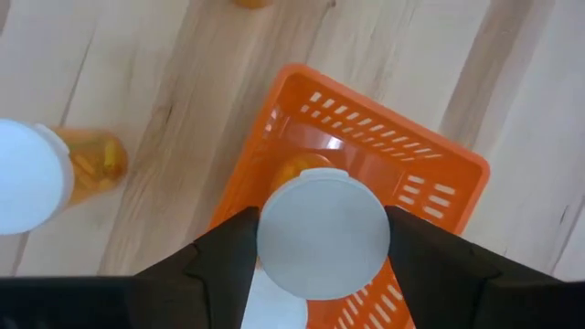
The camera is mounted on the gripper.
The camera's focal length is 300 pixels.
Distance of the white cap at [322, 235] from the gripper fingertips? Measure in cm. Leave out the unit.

1.2

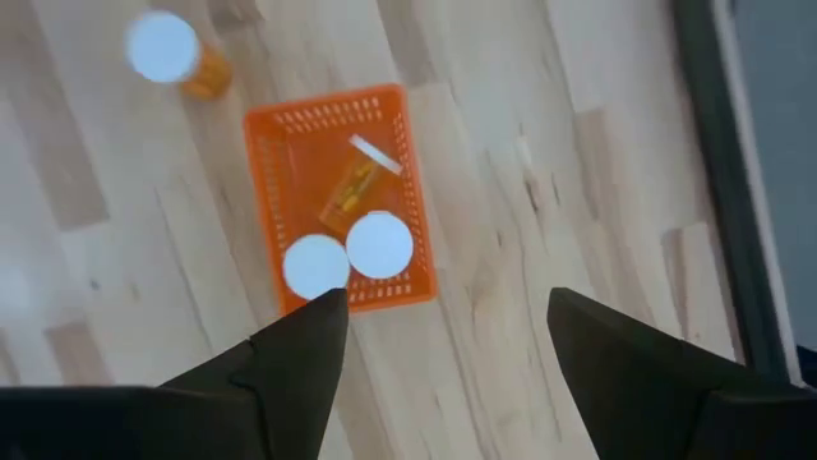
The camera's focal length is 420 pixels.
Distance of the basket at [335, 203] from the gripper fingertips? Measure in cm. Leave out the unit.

24.6

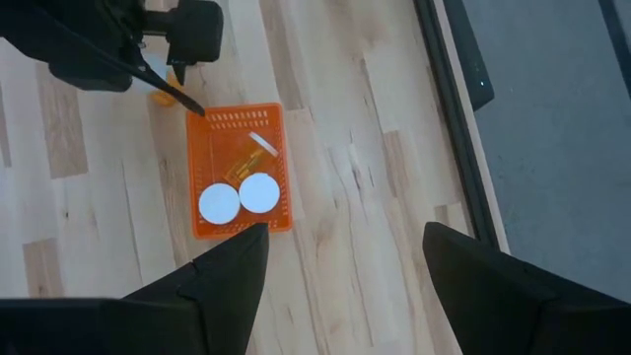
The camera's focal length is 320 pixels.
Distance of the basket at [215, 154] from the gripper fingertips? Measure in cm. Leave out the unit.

35.0

